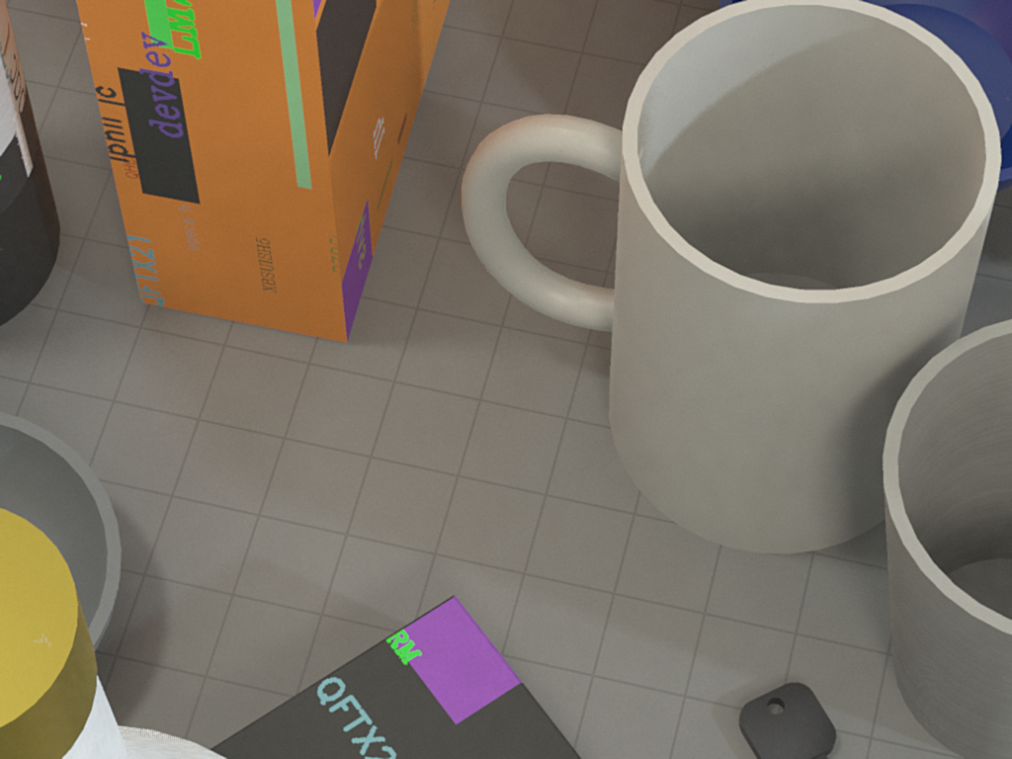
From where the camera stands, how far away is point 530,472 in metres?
0.672

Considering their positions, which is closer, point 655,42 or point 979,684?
point 979,684

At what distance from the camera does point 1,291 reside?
68.3cm

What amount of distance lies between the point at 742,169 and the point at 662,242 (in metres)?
0.084

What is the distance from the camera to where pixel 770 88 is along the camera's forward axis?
24.83 inches

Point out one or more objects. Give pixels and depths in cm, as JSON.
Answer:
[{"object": "mug", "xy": [780, 198], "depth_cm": 66.8}]

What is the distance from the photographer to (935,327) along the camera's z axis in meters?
0.596

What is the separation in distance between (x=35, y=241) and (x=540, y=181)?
0.409ft

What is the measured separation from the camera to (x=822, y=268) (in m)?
0.689

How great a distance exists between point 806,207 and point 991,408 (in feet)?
0.271

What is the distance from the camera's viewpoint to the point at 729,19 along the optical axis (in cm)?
60.4

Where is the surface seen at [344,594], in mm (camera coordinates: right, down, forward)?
(-37, 49, 657)

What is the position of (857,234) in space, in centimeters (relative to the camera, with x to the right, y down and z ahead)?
(8.2, -3.4, 67.1)

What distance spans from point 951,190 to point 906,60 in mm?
31

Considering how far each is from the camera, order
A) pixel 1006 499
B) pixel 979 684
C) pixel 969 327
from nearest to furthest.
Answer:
1. pixel 979 684
2. pixel 1006 499
3. pixel 969 327

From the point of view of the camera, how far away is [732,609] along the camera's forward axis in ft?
2.147

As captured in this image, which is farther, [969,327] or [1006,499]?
[969,327]

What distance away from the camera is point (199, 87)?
2.007ft
